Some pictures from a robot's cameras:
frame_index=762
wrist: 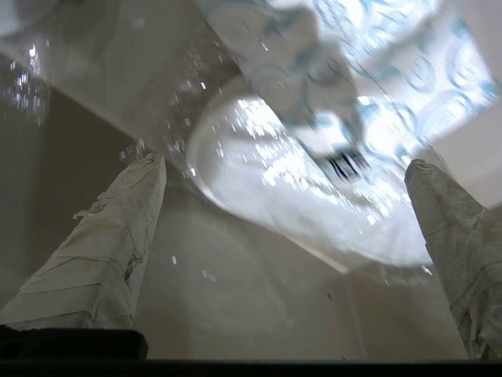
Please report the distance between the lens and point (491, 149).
27.5 centimeters.
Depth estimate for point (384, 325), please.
I'd say 34.5 centimeters.
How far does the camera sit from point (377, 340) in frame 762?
It's 34.1 centimeters away.
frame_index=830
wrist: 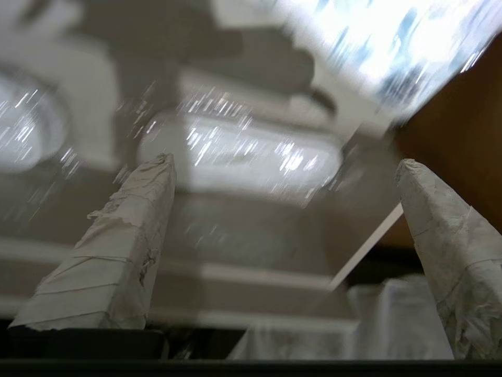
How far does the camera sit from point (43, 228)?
Its depth is about 39.2 centimeters.
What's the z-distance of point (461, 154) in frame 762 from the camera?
It's about 27.4 centimeters away.
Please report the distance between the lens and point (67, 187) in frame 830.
Maybe 43.8 centimeters.
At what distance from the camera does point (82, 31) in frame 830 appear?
I'd estimate 35.0 centimeters.
